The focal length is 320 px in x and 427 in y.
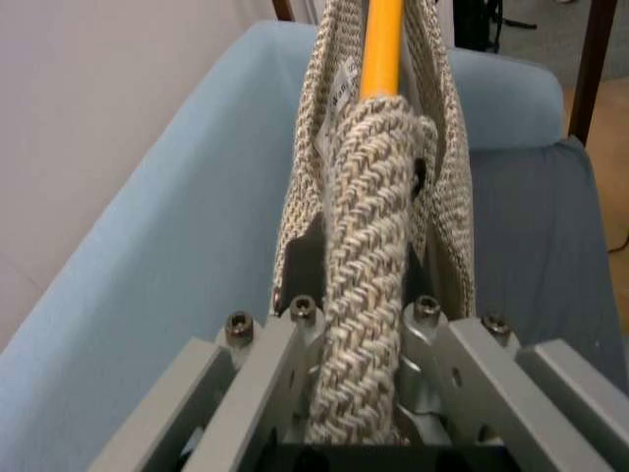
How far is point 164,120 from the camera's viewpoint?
2.182 ft

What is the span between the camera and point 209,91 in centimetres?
65.7

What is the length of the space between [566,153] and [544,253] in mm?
206

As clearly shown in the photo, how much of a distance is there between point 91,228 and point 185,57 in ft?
1.124

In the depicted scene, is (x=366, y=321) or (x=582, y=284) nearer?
(x=366, y=321)

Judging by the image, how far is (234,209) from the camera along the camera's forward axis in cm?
65.6

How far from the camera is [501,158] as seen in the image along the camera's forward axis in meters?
0.673

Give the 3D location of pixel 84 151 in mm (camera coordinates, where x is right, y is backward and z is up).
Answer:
(-386, -536, 110)

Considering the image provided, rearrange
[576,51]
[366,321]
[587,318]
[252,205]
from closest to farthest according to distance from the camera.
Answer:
[366,321] → [587,318] → [252,205] → [576,51]

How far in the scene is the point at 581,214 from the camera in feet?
1.913

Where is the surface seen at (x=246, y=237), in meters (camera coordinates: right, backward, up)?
(-0.139, -0.680, 0.001)

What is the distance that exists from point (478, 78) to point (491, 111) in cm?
6.0

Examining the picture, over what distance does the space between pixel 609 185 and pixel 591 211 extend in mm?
648

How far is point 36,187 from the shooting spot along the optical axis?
1.581 ft

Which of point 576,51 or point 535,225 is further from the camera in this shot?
point 576,51

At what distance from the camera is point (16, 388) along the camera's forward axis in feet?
1.285

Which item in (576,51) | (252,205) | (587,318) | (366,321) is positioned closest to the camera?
(366,321)

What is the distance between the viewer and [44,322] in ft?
1.415

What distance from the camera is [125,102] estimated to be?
0.593 meters

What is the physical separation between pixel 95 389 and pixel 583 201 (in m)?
0.856

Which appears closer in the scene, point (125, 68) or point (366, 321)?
point (366, 321)

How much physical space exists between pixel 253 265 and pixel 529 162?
0.604 metres

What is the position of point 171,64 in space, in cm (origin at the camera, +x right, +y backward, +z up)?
(-29.8, -67.5, 27.8)
